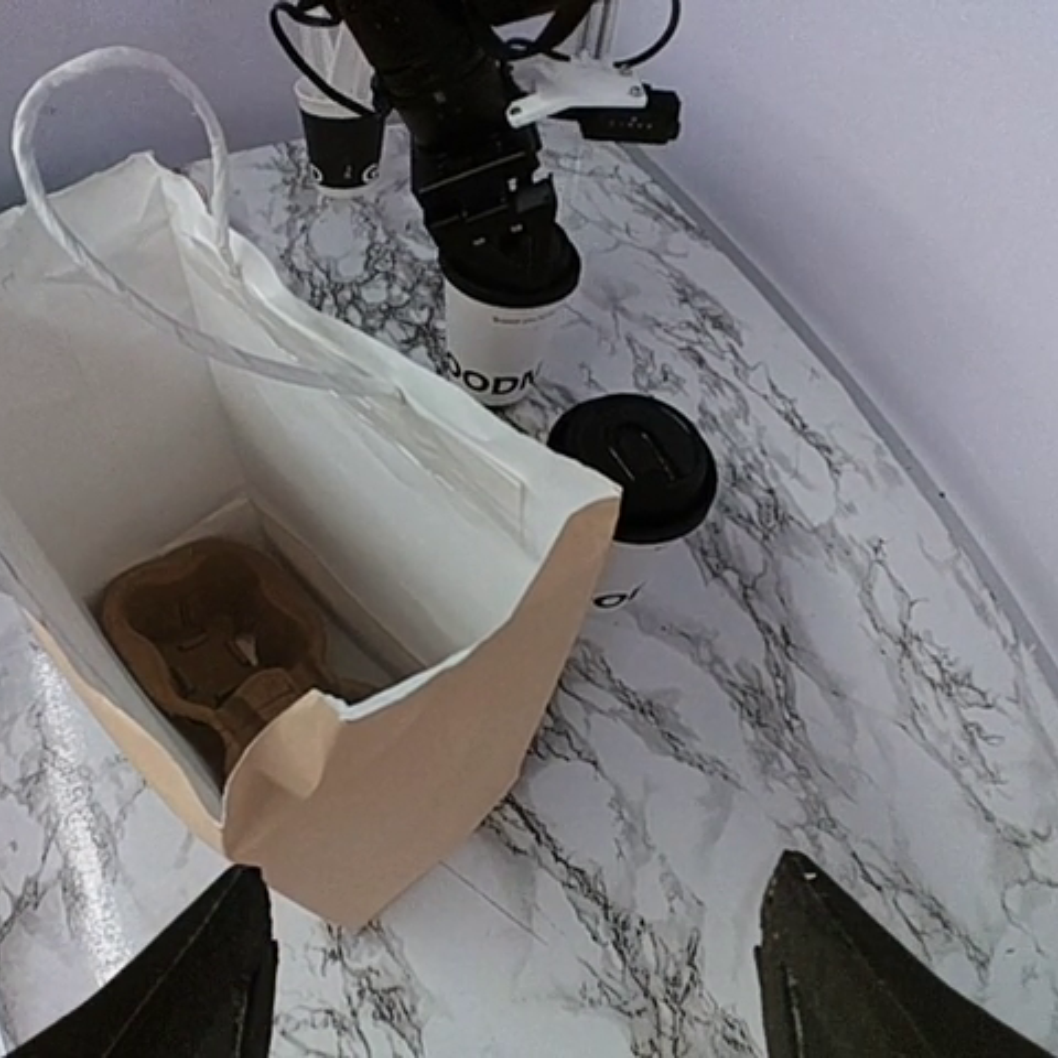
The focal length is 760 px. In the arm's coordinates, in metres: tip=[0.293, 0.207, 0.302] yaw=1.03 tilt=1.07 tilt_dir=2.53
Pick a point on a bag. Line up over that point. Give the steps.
Bag: at (128, 395)
Spot straight below the gripper: (440, 965)
Error right in the image ~ -0.147 m
Error up in the image ~ 0.200 m
Image right, in the arm's axes = (cos(yaw), sin(yaw)) = (cos(1.03), sin(1.03)) = (0.515, 0.857)
Image up, in the arm's axes = (-sin(yaw), cos(yaw)) = (-0.857, 0.515)
Move = error right * image right + error up * image up = -0.147 * (0.515, 0.857) + 0.200 * (-0.857, 0.515) = (-0.247, -0.023) m
Target = tip + move = (0.293, 0.207) + (-0.247, -0.023) = (0.046, 0.184) m
Length of the move = sqrt((-0.247)**2 + (-0.023)**2) = 0.248 m
Lined up already (within 0.02 m)? 0.248 >= 0.02, so no
